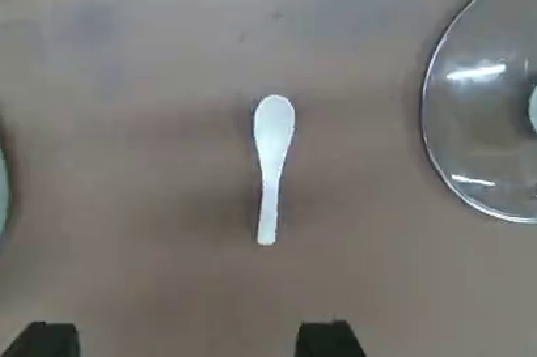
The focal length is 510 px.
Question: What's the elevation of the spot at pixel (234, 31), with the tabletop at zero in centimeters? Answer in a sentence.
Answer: It's 0.0 centimeters up.

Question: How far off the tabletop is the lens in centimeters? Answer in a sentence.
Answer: The camera is at 45.6 centimeters.

